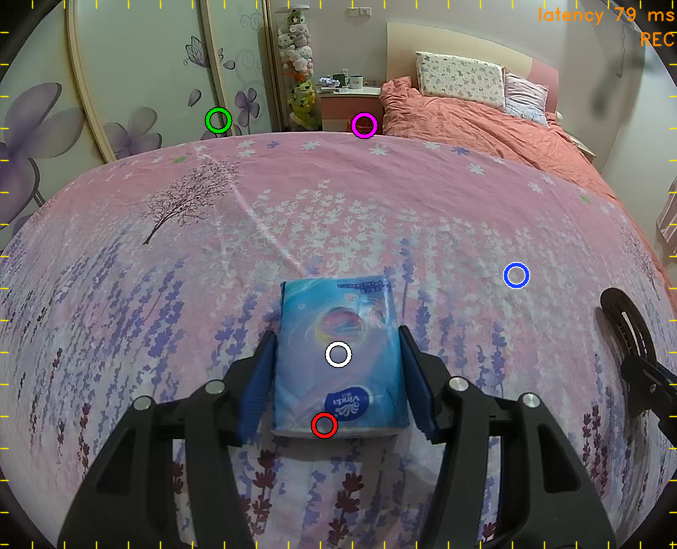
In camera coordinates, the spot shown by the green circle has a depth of 1.152 m.
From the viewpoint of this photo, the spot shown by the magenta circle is 1.608 m away.
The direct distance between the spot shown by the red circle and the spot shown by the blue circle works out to 0.155 m.
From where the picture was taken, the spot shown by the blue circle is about 0.150 m away.
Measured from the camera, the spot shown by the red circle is 0.085 m away.
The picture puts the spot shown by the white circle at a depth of 0.100 m.
